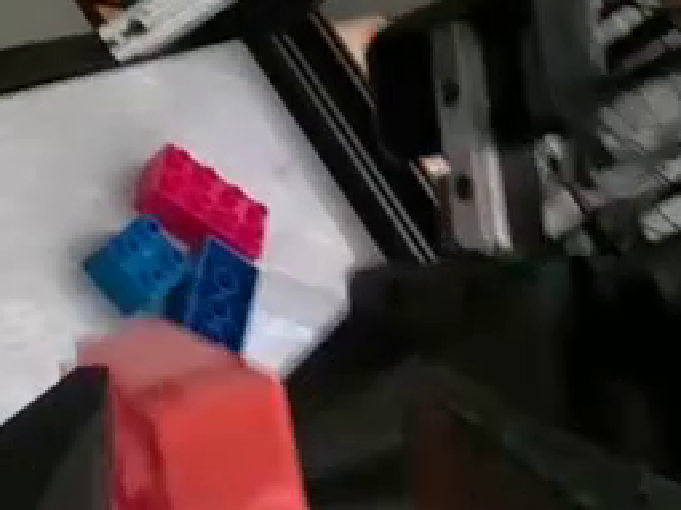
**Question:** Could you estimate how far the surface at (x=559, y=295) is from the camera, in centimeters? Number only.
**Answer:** 17.2

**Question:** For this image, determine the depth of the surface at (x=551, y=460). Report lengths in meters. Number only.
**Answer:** 0.084

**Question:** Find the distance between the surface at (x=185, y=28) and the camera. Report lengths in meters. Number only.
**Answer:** 0.454

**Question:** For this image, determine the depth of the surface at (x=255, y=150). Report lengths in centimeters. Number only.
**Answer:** 48.6

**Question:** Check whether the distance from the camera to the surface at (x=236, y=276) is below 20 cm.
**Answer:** No

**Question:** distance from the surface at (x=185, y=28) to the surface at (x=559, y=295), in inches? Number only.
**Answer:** 13.1

